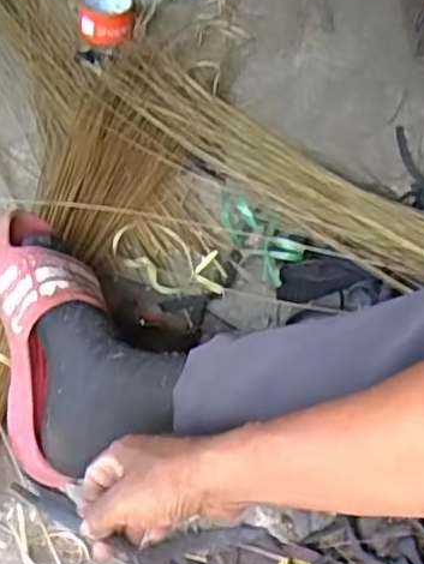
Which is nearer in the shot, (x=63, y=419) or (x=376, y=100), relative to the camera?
(x=63, y=419)

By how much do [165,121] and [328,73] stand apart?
28.7 cm

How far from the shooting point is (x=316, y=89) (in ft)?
3.490

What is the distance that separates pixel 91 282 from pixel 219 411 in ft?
0.737

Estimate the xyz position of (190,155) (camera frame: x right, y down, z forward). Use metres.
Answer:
(-0.027, -0.153, 0.920)

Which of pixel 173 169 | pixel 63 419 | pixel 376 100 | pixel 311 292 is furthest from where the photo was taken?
pixel 376 100

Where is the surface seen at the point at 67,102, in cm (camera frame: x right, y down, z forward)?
(-18.5, -22.8, 96.2)

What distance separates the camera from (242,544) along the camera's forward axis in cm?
62.7

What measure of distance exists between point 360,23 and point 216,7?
0.726 ft

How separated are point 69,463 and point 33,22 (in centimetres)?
69.2

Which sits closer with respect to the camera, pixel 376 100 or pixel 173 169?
pixel 173 169

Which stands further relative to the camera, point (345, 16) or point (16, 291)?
point (345, 16)

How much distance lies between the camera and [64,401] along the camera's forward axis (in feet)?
2.024

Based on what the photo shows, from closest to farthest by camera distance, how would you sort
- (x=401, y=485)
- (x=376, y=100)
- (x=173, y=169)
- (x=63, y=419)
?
1. (x=401, y=485)
2. (x=63, y=419)
3. (x=173, y=169)
4. (x=376, y=100)

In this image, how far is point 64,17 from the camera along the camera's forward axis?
107.7 centimetres

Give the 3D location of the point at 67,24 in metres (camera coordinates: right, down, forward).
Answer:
(-0.203, -0.360, 1.065)

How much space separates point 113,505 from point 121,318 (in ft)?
1.006

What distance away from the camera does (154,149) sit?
910 millimetres

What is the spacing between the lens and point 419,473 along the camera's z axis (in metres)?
0.397

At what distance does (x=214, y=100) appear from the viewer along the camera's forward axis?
982 mm

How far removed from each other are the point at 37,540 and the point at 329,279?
16.09 inches

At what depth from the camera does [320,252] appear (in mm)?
812

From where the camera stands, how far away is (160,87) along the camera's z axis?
3.223 ft
